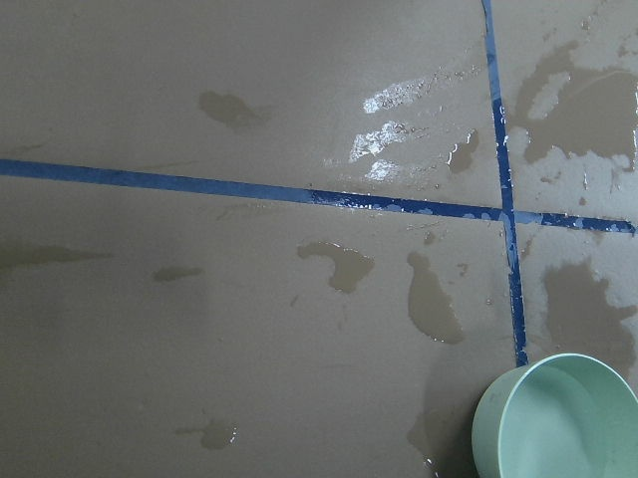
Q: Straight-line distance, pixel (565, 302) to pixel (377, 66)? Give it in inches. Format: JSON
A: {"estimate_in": 9.1}
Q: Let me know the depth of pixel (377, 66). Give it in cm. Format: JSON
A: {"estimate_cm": 35.4}
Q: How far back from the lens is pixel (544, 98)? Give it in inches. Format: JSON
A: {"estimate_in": 15.6}
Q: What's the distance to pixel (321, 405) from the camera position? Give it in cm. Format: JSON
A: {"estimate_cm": 28.8}
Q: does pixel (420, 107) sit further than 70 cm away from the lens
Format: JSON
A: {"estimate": false}
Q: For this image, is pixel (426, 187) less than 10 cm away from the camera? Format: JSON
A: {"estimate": false}
